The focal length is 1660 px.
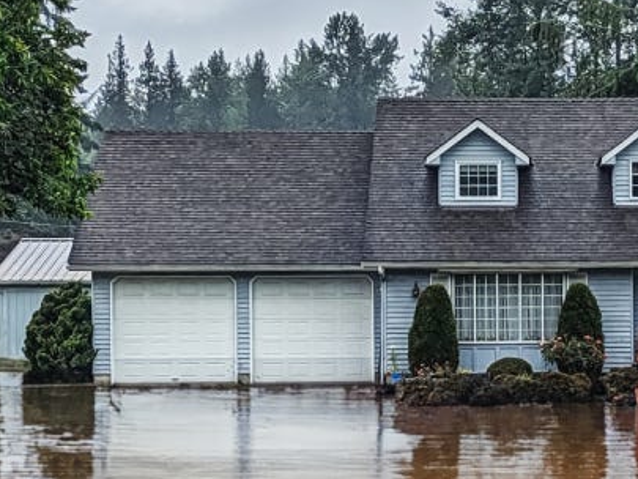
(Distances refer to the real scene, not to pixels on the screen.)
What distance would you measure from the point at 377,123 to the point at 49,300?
837 centimetres

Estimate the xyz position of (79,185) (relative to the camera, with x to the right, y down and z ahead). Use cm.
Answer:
(-336, -76, 2434)

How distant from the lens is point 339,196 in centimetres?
3711

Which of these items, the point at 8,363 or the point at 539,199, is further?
the point at 8,363

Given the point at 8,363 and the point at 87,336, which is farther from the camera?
the point at 8,363

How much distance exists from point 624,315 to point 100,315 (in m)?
11.1

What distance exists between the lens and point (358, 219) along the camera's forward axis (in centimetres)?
3636

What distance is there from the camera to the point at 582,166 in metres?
36.2

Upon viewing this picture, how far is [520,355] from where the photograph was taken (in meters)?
34.0

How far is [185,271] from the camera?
1390 inches

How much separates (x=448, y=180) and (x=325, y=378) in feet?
16.4

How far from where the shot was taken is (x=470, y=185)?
35592 millimetres

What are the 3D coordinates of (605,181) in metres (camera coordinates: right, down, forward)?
(6.21, -1.27, 35.68)

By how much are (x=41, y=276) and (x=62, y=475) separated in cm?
2407

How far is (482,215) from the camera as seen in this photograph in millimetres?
35210

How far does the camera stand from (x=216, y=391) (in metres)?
34.5

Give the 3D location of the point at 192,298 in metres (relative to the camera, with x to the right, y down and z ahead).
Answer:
(-2.63, 1.26, 35.80)

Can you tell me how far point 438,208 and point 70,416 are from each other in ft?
32.7

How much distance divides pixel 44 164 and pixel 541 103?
1759cm

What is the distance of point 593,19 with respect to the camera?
5336 cm
